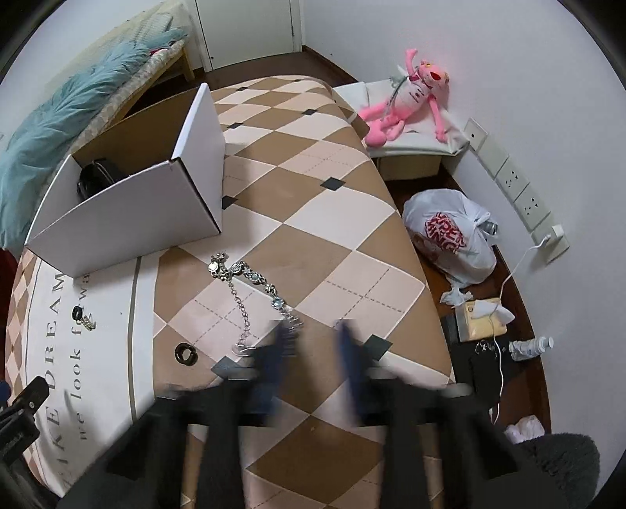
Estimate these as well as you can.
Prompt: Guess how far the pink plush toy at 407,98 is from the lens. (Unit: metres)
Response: Close to 0.569 m.

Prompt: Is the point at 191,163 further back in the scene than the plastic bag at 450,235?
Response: No

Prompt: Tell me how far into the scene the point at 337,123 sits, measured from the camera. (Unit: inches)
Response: Maybe 8.5 in.

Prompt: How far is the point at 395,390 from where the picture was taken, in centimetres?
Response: Estimated at 6.9 cm.

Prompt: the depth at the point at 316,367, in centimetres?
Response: 12.2 cm.

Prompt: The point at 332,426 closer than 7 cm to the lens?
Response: No

